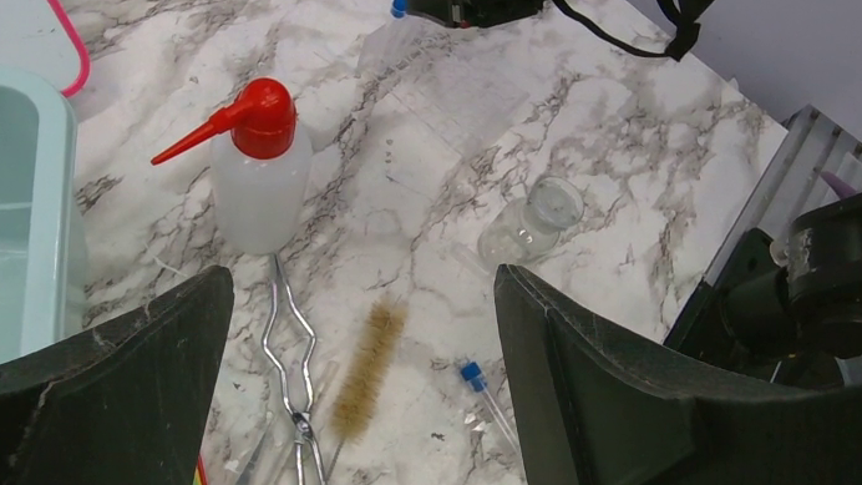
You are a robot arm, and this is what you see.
The side of the gripper that the red nozzle is on is the left.
The fingertips lie closer to one of the brown bristle brush and the white squeeze bottle: the white squeeze bottle.
